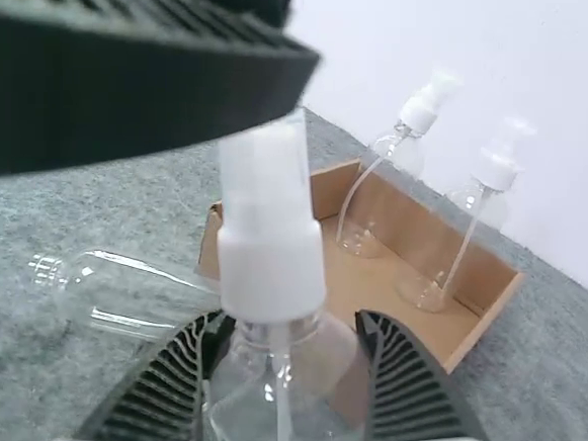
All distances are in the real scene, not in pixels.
straight-line distance the point at (9,245) to the point at (255,214) ... 232 millimetres
depth reading for the point at (38,193) ... 312 millimetres
the point at (317,419) observed depth ... 112 millimetres
more distant: the point at (378,379) or the point at (9,245) ... the point at (9,245)
range to the point at (255,214) ... 102 millimetres
range to the point at (356,263) ... 349 millimetres
